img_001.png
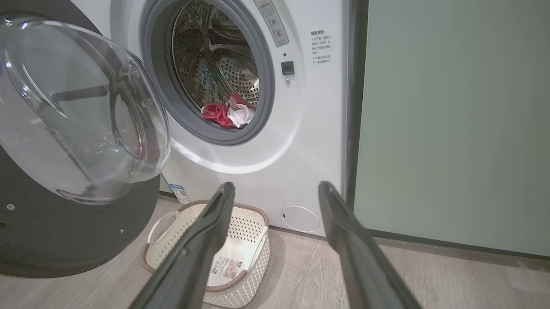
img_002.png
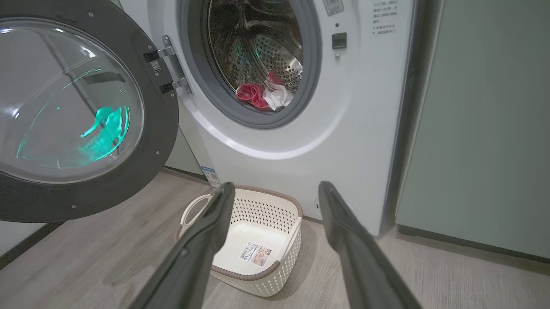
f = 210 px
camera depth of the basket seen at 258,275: 41.2 cm
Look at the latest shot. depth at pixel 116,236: 80.3 cm
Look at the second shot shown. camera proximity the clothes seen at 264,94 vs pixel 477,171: Pixel 477,171
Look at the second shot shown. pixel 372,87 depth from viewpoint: 34.0 cm
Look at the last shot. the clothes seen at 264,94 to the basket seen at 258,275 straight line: 45.1 cm
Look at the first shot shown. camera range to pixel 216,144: 58.8 cm
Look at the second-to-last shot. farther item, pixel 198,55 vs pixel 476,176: Pixel 198,55
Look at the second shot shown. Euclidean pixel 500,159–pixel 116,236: 112.8 cm
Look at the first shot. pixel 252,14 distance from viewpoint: 36.1 cm
